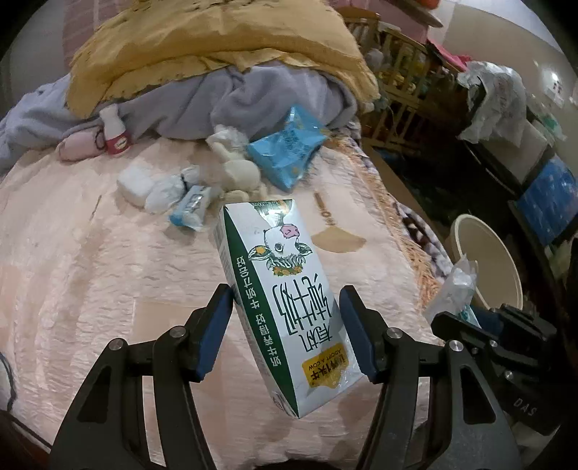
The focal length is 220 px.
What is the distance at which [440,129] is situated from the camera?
3.230ft

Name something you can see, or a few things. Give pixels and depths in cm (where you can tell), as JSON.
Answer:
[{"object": "cream plush toy", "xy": [235, 170], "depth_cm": 26.3}, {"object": "blue snack bag", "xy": [285, 152], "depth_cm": 29.8}, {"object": "small blue wrapper", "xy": [188, 210], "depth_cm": 25.0}, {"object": "bin", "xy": [484, 260]}, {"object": "pink bedspread", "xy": [90, 289]}]

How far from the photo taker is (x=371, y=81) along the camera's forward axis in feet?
1.130

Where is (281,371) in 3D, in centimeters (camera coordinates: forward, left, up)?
(9.0, 0.2, -6.3)

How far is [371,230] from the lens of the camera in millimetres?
281

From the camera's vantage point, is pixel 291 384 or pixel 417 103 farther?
pixel 417 103

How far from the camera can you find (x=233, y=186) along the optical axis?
26.7 cm

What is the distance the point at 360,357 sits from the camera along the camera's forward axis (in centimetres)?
8.0

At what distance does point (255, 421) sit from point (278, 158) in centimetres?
30.4

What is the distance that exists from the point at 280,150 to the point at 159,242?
20.3 cm

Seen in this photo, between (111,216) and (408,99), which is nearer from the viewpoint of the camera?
(111,216)

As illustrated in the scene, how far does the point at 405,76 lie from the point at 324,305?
1129mm

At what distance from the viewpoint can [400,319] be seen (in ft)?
0.655

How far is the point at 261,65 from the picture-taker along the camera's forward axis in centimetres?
27.1

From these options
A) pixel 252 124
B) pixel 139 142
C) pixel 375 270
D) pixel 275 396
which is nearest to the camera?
pixel 275 396

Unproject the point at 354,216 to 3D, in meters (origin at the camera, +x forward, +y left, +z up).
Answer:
(0.293, -0.094, 0.027)

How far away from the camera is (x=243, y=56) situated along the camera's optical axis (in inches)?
10.90

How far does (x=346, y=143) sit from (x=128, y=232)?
1.276ft
